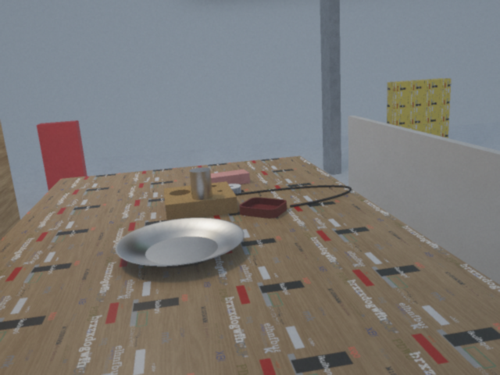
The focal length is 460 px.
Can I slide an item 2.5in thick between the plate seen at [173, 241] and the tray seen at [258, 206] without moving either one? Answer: Yes
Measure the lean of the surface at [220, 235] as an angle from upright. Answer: Around 67 deg
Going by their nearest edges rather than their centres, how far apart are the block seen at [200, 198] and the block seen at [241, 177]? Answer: Around 3.0in
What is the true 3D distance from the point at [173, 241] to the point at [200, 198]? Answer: Around 6.0in
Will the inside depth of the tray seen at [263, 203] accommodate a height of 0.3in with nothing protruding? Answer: Yes
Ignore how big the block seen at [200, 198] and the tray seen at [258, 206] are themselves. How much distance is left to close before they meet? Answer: Around 0.2in
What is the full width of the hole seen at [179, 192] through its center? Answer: Around 1.8in
